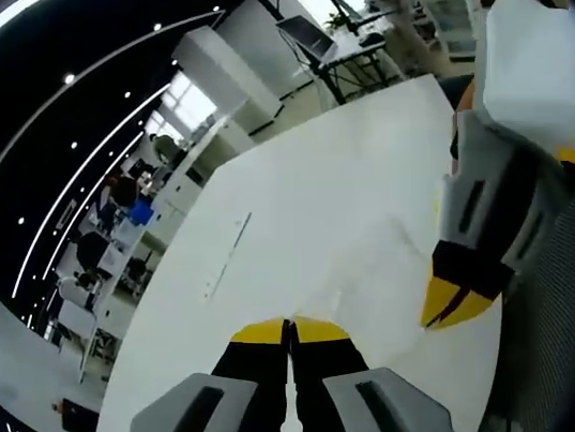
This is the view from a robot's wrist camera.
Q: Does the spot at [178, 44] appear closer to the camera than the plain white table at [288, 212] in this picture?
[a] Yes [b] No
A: b
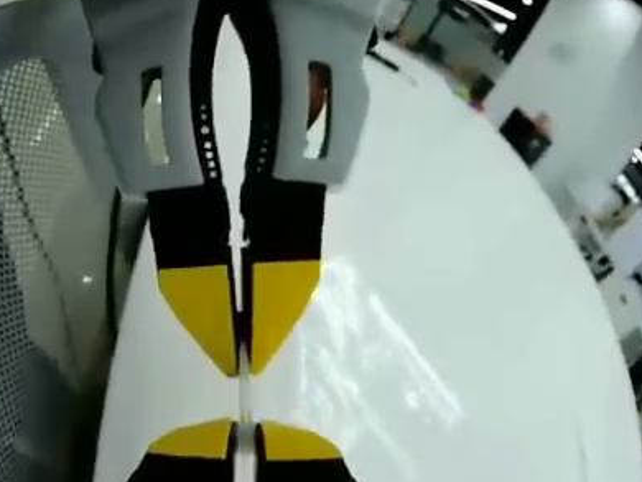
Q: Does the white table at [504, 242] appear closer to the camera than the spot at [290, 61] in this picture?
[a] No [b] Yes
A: a
